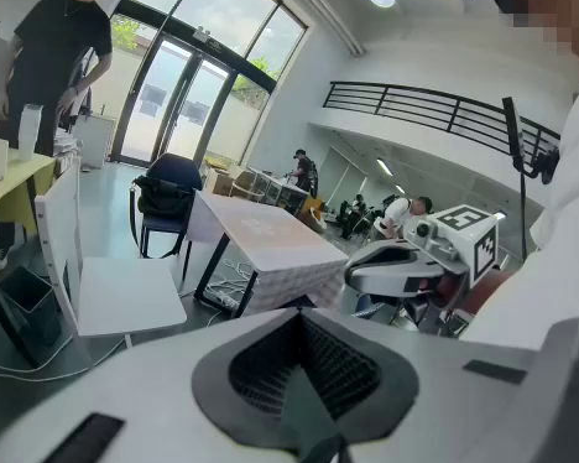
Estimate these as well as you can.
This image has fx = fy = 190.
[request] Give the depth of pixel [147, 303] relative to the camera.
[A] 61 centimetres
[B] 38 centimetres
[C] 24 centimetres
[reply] A
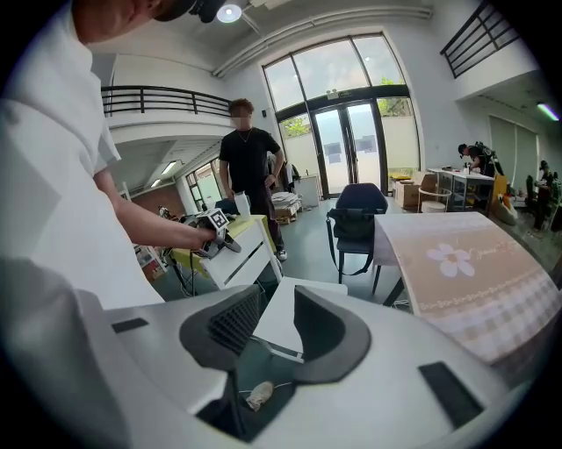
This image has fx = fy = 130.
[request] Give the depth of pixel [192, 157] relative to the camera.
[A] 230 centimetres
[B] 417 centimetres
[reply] B
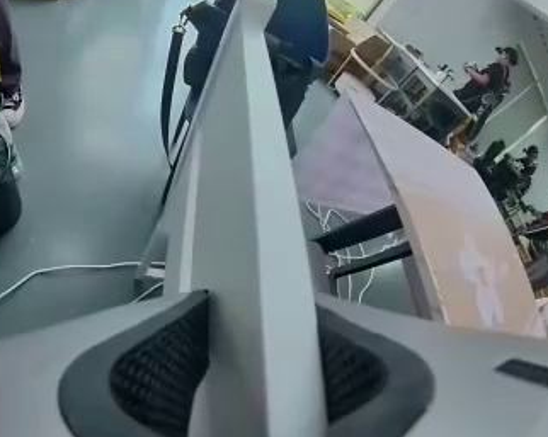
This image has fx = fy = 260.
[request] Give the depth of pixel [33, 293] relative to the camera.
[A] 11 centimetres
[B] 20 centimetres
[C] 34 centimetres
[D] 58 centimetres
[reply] D
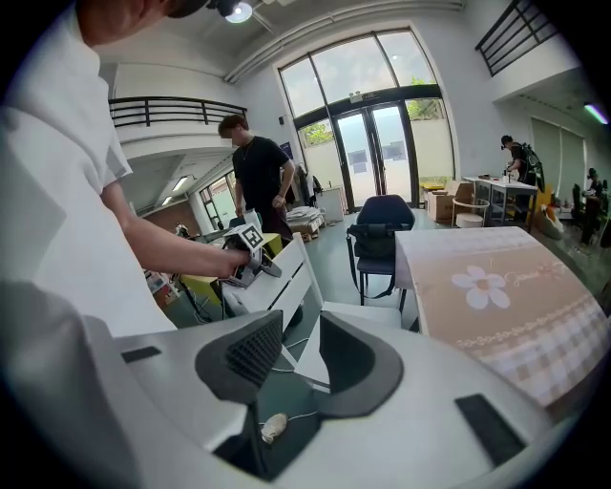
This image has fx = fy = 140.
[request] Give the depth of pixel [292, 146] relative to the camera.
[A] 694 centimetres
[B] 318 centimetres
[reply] B
